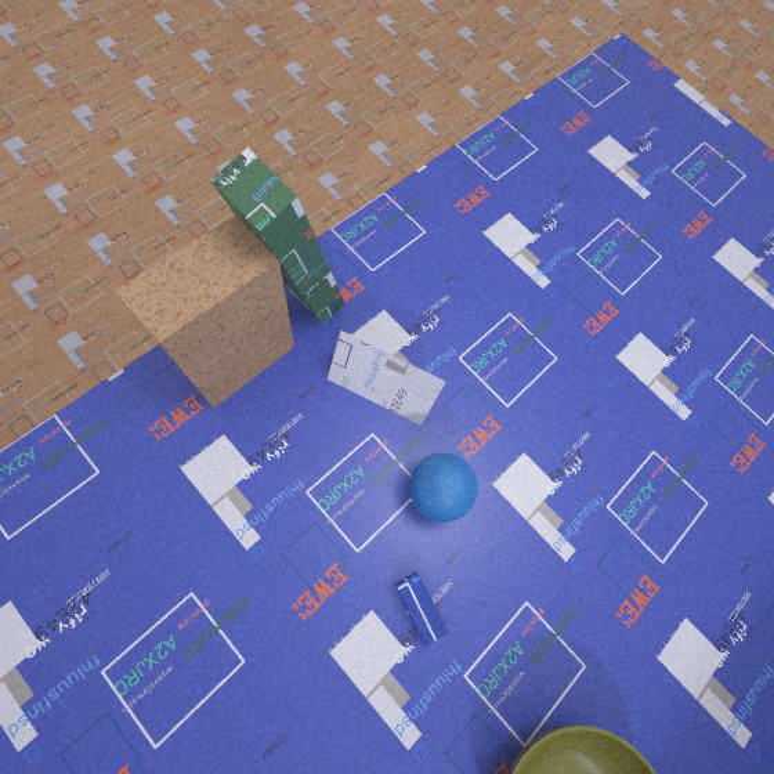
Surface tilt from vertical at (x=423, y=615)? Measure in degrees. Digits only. 90
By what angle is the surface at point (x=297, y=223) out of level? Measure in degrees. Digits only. 90
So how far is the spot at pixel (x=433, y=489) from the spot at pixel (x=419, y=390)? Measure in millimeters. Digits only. 98
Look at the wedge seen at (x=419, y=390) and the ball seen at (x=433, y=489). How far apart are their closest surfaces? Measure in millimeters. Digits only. 43
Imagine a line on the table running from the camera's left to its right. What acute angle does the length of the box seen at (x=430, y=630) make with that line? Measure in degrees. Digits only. 63
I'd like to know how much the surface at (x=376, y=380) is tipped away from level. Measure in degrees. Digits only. 66
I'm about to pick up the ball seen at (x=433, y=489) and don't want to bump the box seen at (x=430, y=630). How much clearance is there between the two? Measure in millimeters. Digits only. 48
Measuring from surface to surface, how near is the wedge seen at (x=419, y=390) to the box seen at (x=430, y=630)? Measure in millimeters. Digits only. 140
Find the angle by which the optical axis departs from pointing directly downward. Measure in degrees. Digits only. 20
